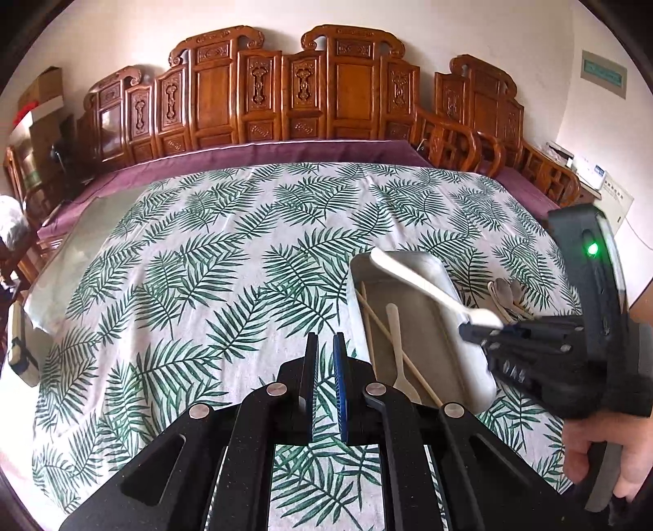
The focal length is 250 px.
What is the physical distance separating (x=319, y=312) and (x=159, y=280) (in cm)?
25.5

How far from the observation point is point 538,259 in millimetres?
406

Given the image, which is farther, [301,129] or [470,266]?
[301,129]

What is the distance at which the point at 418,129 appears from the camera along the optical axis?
1060mm

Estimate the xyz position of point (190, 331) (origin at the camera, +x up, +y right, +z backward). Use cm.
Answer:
(-6.7, -17.0, -27.7)

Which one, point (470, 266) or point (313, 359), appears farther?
point (470, 266)

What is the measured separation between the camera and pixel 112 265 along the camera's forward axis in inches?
13.61

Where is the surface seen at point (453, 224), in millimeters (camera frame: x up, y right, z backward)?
(108, 258, -457)

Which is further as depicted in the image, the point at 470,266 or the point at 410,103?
the point at 410,103

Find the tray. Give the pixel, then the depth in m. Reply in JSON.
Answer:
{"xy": [445, 282], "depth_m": 0.287}

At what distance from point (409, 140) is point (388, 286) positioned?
1151 mm

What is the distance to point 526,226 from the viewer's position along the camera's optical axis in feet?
1.63

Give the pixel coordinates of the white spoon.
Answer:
[412, 282]

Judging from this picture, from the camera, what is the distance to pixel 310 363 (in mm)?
95

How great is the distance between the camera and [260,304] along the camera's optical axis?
313 mm

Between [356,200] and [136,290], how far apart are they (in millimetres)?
437

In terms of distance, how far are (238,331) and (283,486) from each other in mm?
182

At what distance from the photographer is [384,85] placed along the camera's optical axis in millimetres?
971

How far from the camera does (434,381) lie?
0.25 meters
